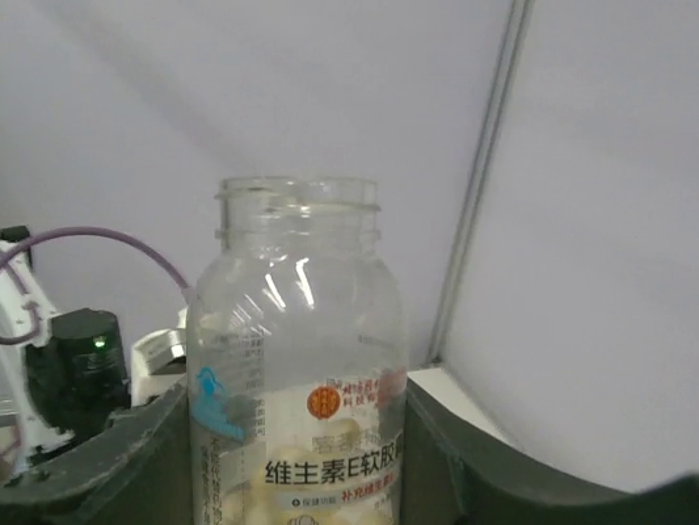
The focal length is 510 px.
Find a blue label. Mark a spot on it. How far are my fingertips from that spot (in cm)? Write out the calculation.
Where the fingertips would meet: at (298, 379), depth: about 14.9 cm
Blue label: at (210, 406), depth: about 10.6 cm
Ahead = object depth - fingertip depth = 10.6 - 14.9 = -4.3 cm
Right of the fingertips: about -1.8 cm
Down from the fingertips: about 0.1 cm
Total distance = sqrt(ahead^2 + right^2 + down^2) = sqrt((-4.3)^2 + (-1.8)^2 + 0.1^2) = 4.7 cm
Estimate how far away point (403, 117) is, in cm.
90.2
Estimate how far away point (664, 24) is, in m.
0.643
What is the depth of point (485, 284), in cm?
102.3
